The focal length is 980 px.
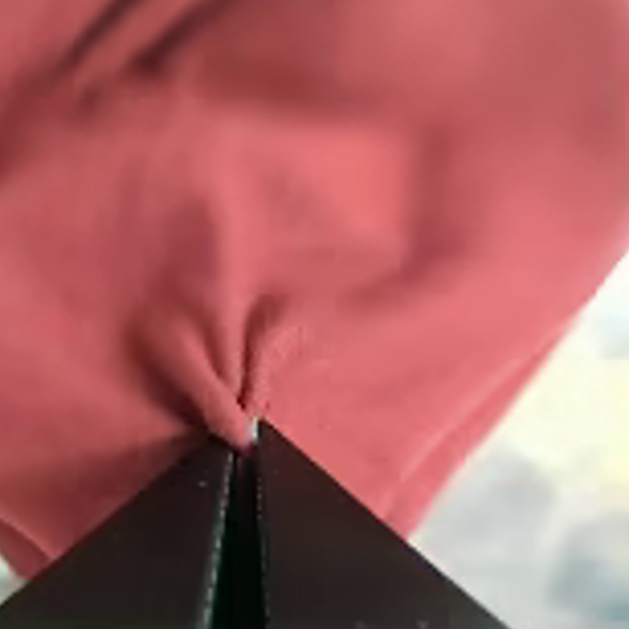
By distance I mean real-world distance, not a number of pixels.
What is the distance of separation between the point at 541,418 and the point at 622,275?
51mm

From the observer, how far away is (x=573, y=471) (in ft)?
1.023

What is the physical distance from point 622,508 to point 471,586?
53 mm

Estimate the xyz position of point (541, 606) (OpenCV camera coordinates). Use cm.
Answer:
(7.0, 9.1, 31.1)

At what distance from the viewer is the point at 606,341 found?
1.023 feet

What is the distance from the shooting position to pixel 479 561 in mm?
308

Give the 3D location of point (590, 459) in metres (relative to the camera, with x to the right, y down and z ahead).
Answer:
(0.085, 0.045, 0.312)

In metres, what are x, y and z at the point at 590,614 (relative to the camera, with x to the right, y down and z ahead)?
(0.086, 0.094, 0.313)

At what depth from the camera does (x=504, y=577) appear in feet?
1.015

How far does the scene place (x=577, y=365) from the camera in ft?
1.020

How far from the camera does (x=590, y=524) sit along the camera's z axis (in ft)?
1.026

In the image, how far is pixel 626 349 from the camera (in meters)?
0.313

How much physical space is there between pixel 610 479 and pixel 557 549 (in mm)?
27

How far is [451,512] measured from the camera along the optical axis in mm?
307

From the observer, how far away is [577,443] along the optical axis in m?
0.312
